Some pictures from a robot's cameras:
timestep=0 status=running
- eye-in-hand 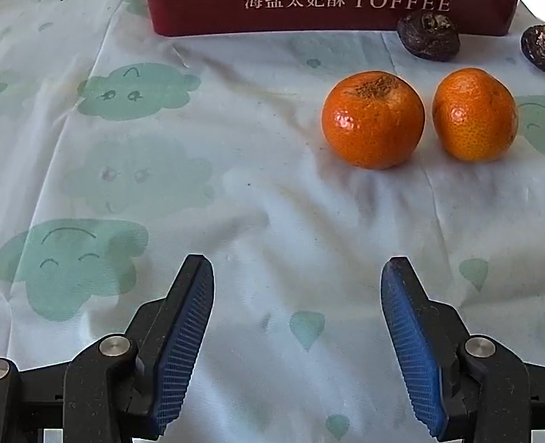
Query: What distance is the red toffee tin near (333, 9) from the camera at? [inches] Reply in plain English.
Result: Roughly 8.3 inches.
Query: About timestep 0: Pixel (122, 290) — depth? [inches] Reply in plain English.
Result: Somewhere near 5.7 inches.
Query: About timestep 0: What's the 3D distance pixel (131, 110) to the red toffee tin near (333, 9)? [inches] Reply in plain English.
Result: Around 4.9 inches, point to point.
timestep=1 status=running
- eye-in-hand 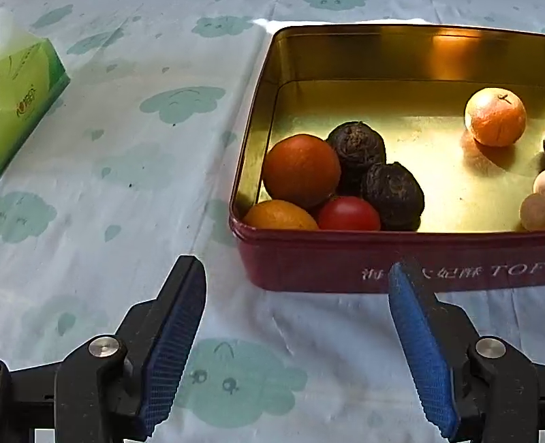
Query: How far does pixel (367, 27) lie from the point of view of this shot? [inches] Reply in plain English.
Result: The camera is 10.5 inches from pixel (367, 27).
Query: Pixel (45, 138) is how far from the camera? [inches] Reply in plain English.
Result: 12.1 inches.
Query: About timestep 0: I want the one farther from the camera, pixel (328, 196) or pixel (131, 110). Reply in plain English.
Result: That would be pixel (131, 110).
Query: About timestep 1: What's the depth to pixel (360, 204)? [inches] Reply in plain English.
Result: I'd say 8.0 inches.
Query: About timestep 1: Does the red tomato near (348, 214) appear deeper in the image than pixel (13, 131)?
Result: no
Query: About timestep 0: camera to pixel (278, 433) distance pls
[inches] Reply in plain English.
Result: It's about 4.7 inches away.
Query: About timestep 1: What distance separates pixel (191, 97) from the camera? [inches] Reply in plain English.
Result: Approximately 12.4 inches.
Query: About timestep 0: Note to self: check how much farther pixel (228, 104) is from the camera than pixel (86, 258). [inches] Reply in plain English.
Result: 1.6 inches, approximately.
